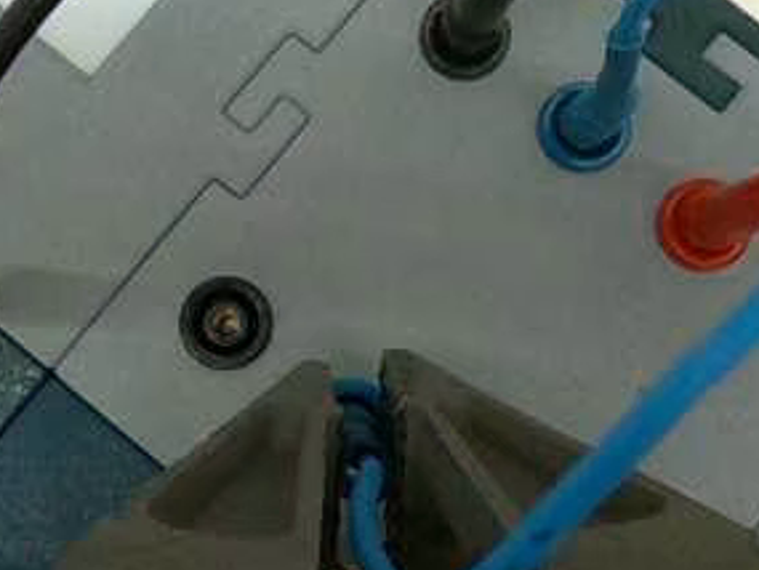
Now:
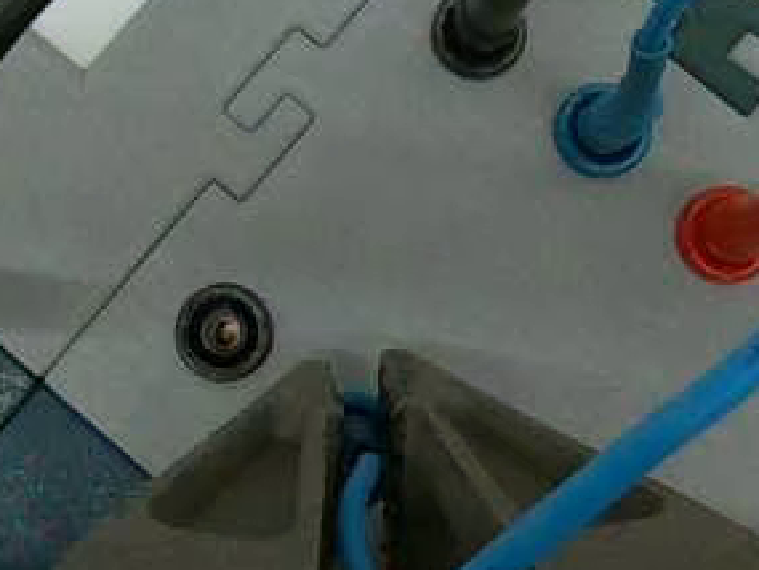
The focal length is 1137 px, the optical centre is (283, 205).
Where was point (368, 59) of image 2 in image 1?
[361, 62]
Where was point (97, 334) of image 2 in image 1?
[105, 326]
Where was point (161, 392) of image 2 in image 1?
[166, 381]
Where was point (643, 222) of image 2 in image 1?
[624, 214]
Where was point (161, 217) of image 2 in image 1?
[164, 214]
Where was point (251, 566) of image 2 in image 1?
on the gripper
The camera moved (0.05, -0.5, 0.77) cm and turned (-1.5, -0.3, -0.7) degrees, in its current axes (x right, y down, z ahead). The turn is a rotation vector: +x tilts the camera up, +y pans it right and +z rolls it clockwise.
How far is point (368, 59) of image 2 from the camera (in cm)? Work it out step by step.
Match in image 1: (361, 62)
Lens distortion: small
With the camera's turn undone = (361, 62) rotated by (1.5, 0.3, 0.7) degrees = (369, 33)
Parallax in y = 33 − 59 = -26 px
Pixels from centre = 33 − 205 = -172 px
Depth = (focal length × move down − pixels from centre × move ahead) / parallax = (1137 × (-0.5) − (-172) × 0.77) / (-26) = (-568.5 − (-132.44)) / (-26) = -436.06 / (-26) = 16.8 cm
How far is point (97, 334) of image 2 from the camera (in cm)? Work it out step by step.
Match in image 1: (105, 326)
Lens distortion: small
With the camera's turn undone = (105, 326) rotated by (1.5, 0.3, 0.7) degrees = (110, 294)
Parallax in y = 294 − 334 = -40 px
Pixels from centre = 294 − 205 = 89 px
Depth = (focal length × move down − pixels from centre × move ahead) / parallax = (1137 × (-0.5) − 89 × 0.77) / (-40) = (-568.5 − 68.53) / (-40) = -637.03 / (-40) = 15.9 cm
